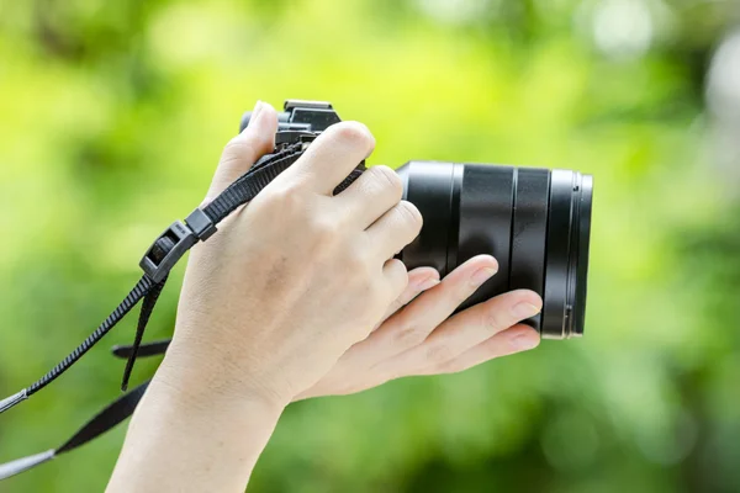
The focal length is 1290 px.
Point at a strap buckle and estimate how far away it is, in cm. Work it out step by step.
Location: (175, 244)
Endpoints: (144, 272), (207, 216)
Size in pixels = sqrt((207 - 144)^2 + (272 - 216)^2) = 84 px
True size: about 3.2 cm
Depth = focal length * true size / size in pixels = 1290 * 3.2 / 84 = 49.1 cm
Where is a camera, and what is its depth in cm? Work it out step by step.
Location: (487, 221)
Endpoints: (248, 112), (586, 275)
Size in pixels = sqrt((586 - 248)^2 + (275 - 112)^2) = 375 px
True size: about 16.8 cm
Depth = focal length * true size / size in pixels = 1290 * 16.8 / 375 = 57.8 cm
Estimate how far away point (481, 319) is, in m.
0.58
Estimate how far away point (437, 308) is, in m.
0.58
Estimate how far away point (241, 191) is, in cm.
49.5
